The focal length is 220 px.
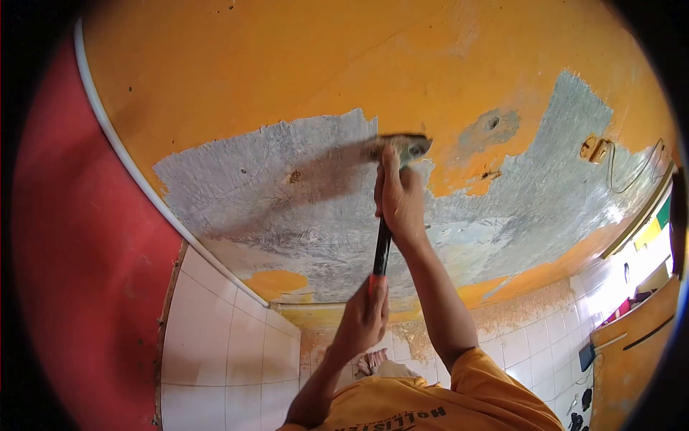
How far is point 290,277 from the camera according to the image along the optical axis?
0.73 m

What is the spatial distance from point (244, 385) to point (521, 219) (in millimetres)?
1117

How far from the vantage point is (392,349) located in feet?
4.55

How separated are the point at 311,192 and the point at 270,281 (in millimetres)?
489

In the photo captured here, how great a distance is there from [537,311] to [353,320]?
210.8 cm

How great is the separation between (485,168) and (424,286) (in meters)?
0.25

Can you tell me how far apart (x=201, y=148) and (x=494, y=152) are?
511 millimetres

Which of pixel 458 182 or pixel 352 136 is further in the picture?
pixel 458 182

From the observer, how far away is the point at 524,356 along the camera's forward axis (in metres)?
1.14

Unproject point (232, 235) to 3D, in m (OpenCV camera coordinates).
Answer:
(-0.293, 0.028, 0.498)

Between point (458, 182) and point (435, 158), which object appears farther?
point (458, 182)

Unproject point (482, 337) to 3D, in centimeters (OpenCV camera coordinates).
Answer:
(102.5, 87.6, 131.3)

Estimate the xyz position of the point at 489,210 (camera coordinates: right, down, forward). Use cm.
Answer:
(34.2, -3.4, 46.4)

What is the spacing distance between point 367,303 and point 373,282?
0.106 ft

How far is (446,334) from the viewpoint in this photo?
30.8 centimetres

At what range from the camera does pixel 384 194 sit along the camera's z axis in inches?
10.85

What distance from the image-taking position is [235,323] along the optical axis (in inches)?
26.13

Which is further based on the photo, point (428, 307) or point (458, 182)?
point (458, 182)

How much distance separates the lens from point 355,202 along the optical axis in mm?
431

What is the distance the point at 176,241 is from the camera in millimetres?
435

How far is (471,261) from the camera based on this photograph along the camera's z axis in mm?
716
